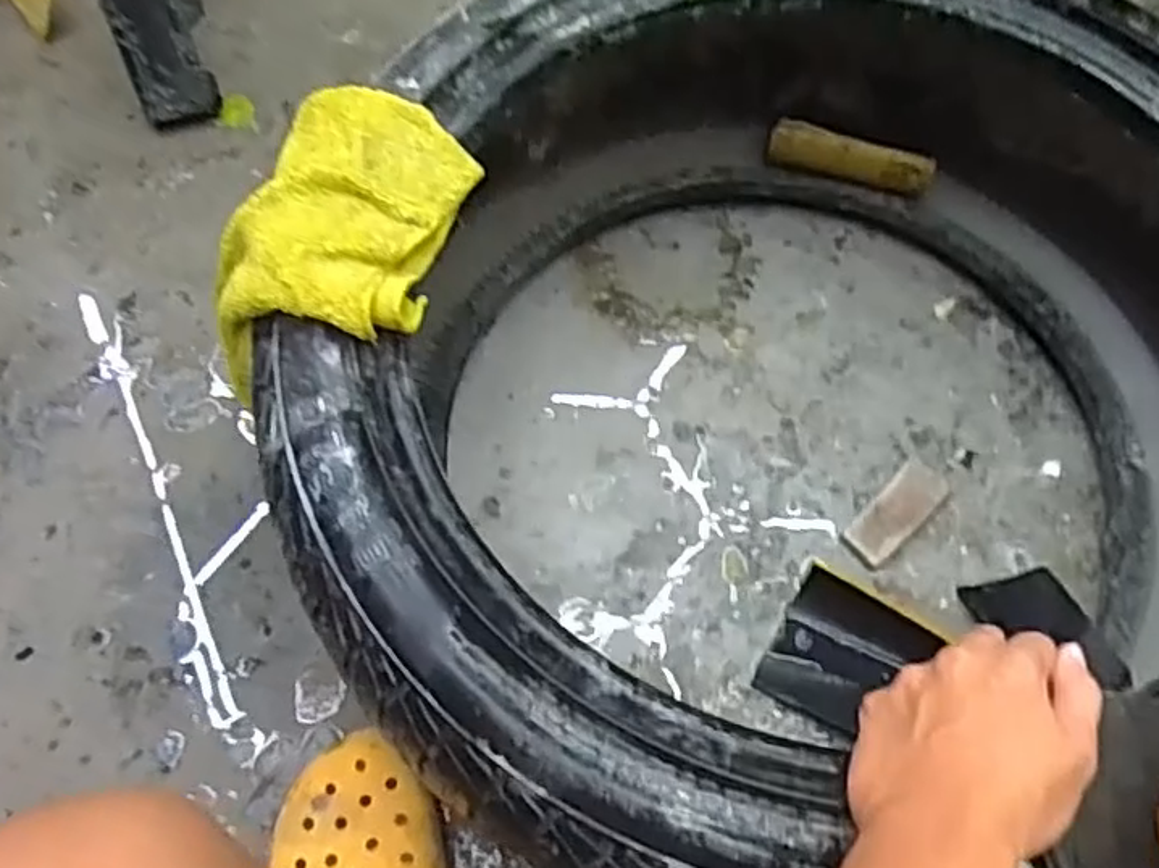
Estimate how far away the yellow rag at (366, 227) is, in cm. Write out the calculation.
Opposite edges: (383, 91), (249, 407)
Actual size ≈ 20.1 cm
Size in pixels = √((383 − 249)² + (407 − 91)²) = 343 px
Focal length ≈ 960 px
Depth = focal length × actual size / size in pixels = 960 × 20.1 / 343 = 56.3 cm
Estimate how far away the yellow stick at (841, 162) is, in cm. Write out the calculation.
Opposite edges: (768, 137), (933, 178)
Actual size ≈ 14.7 cm
Size in pixels = √((933 − 768)² + (178 − 137)²) = 170 px
Depth = focal length × actual size / size in pixels = 960 × 14.7 / 170 = 83.0 cm
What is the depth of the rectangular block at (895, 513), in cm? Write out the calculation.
Opposite edges: (935, 471), (858, 556)
Actual size ≈ 8.9 cm
Size in pixels = √((935 − 858)² + (556 − 471)²) = 115 px
Depth = focal length × actual size / size in pixels = 960 × 8.9 / 115 = 74.3 cm
